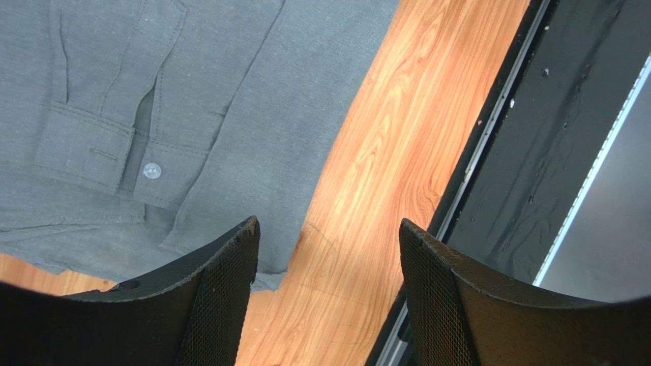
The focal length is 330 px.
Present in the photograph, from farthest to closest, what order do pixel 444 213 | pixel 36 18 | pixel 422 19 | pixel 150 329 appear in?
pixel 444 213 > pixel 422 19 > pixel 36 18 > pixel 150 329

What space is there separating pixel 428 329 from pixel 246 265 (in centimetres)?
6.8

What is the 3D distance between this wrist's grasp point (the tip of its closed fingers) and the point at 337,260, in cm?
16.3

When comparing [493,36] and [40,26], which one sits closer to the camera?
[40,26]

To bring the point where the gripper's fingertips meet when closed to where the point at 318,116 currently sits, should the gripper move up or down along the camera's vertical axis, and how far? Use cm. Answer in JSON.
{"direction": "up", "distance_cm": 7.6}

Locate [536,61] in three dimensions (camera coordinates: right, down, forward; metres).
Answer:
(0.190, -0.115, 0.301)

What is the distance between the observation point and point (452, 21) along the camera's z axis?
27.8 centimetres

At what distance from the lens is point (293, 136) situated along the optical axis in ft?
0.88

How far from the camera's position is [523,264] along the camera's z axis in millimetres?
344

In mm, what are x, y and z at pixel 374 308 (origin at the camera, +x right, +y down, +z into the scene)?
(44, 121, 324)

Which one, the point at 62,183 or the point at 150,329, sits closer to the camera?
the point at 150,329

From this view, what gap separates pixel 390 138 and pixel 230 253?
212mm

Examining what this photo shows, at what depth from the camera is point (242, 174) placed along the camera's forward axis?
262 mm

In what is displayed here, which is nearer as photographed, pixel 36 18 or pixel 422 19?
pixel 36 18

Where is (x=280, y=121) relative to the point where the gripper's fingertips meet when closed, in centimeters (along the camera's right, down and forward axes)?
(-3.9, -7.0, 11.3)

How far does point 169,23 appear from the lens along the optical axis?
9.02 inches

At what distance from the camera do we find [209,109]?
0.808 ft

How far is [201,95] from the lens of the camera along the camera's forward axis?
24.3cm

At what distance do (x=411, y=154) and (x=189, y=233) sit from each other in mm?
198

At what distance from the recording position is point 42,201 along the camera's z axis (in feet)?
0.78

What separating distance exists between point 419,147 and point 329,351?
216mm

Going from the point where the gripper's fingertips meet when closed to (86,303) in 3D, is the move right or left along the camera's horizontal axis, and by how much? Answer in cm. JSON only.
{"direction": "left", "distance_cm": 3.2}

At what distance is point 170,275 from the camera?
83mm

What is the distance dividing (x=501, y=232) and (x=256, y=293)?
0.808 ft

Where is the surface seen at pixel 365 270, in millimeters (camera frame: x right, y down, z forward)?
(34, 80, 313)

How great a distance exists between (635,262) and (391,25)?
15.23 inches

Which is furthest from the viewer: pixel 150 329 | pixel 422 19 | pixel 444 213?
pixel 444 213
